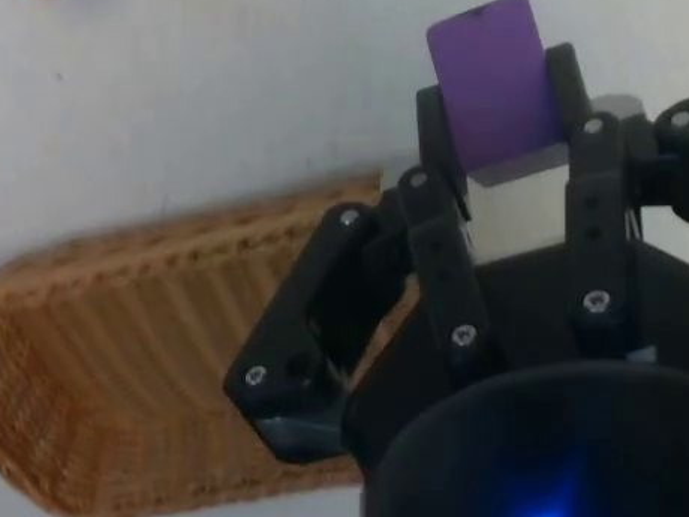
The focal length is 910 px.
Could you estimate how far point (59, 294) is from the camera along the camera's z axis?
0.44 metres

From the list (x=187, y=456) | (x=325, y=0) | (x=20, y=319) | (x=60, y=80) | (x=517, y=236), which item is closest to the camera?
(x=325, y=0)

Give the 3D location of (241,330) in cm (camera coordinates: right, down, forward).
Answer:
(-5.7, 4.0, 51.2)

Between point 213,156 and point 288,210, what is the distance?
59mm

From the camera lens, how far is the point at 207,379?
21.19 inches

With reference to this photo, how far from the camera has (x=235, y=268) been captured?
19.11 inches

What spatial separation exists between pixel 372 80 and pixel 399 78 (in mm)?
13

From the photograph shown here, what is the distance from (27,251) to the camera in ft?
1.65

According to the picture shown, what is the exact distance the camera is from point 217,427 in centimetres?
55.3

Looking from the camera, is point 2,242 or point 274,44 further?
point 2,242

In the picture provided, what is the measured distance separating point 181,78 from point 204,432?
22.6 centimetres

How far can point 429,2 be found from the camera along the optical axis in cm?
40.2

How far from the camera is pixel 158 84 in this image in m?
0.44

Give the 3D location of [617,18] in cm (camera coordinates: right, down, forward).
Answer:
(12.1, -10.6, 40.1)

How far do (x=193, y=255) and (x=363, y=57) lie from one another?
120 mm

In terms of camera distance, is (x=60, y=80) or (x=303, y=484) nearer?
(x=60, y=80)

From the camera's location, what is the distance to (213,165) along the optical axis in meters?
0.46

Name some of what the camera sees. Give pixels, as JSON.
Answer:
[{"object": "block", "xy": [492, 78]}]
